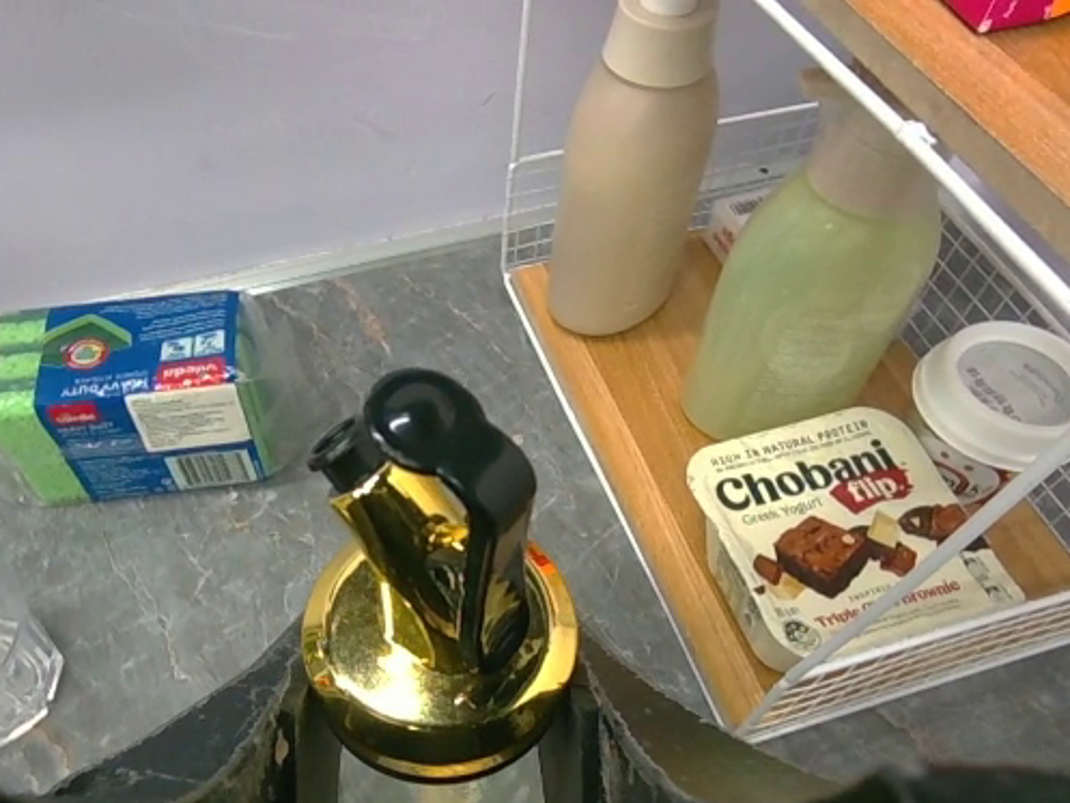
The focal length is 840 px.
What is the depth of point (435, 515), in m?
0.08
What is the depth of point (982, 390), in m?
0.35
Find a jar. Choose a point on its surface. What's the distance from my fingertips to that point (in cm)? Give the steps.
Where the fingertips would meet: pixel (437, 621), depth ≈ 14.9 cm
Jar: pixel (1002, 388), depth ≈ 35.4 cm
Forward = object depth - fingertip depth = 35.4 - 14.9 = 20.5 cm
Right of the fingertips ≈ 23.6 cm
Down from the fingertips ≈ -7.3 cm
Straight-line distance = √(forward² + right² + down²) = √(20.5² + 23.6² + (-7.3)²) = 32.1 cm
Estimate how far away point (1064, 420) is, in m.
0.34
